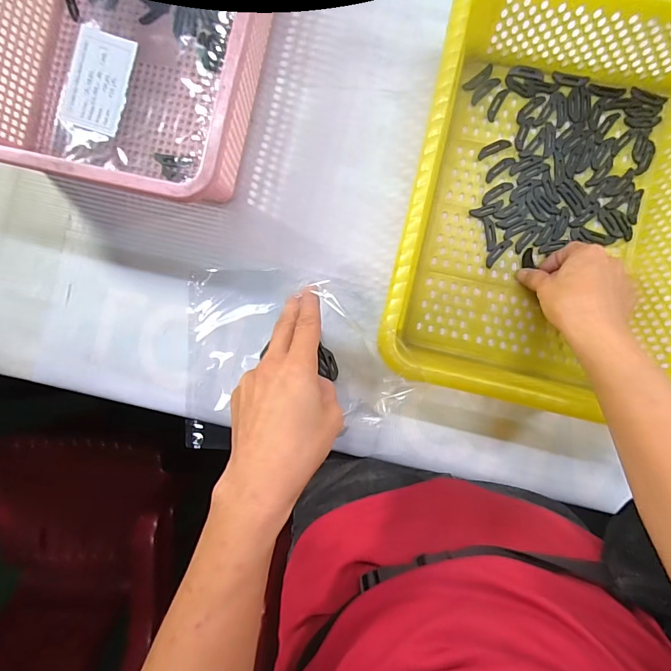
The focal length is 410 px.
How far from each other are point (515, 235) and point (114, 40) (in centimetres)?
49.5

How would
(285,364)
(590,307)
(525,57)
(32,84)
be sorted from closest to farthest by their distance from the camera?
(285,364) → (590,307) → (525,57) → (32,84)

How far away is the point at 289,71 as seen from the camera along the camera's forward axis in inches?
17.87

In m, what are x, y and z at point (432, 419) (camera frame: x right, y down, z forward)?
(0.103, 0.090, 0.439)

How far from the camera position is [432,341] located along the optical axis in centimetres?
43.5

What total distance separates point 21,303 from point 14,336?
41mm

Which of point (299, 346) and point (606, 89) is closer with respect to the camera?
point (299, 346)

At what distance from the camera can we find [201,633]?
0.740 feet

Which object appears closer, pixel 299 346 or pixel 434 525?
pixel 299 346

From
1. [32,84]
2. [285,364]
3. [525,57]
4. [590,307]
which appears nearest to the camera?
[285,364]

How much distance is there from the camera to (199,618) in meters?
0.23

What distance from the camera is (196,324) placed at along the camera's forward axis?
18.29 inches

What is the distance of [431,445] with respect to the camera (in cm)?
43.3

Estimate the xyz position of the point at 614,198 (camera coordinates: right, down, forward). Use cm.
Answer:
(28.5, -14.0, 42.1)

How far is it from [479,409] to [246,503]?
0.29m

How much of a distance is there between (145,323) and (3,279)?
17.9 centimetres

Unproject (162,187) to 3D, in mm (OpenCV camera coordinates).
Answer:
(-141, -120, 334)

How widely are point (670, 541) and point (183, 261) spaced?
480mm

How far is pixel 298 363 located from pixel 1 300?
1.405 feet

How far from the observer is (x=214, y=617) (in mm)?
226

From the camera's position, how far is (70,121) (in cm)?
46.8

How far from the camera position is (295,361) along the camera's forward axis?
267 mm

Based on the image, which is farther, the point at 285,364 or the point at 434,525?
the point at 434,525
